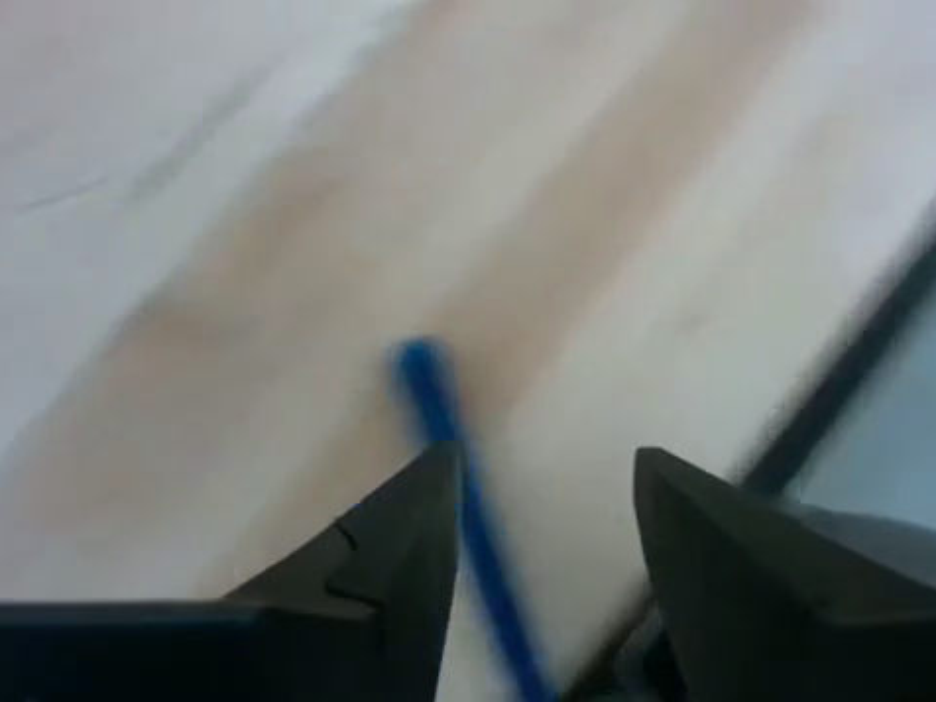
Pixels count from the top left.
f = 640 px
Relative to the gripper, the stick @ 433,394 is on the left.
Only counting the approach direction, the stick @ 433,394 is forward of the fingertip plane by 2.7 cm.
